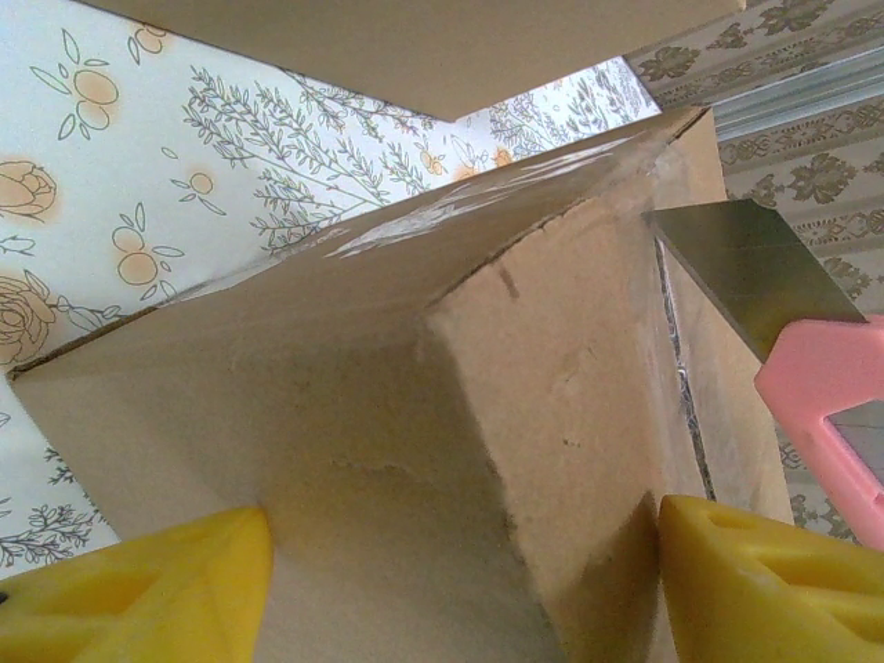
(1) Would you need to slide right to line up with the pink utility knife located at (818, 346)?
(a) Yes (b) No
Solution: a
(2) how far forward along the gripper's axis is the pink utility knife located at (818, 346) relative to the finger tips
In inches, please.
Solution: 0.4 in
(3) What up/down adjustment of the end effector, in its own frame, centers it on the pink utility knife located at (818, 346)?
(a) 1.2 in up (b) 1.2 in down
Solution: a
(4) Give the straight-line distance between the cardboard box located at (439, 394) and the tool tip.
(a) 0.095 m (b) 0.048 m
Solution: b
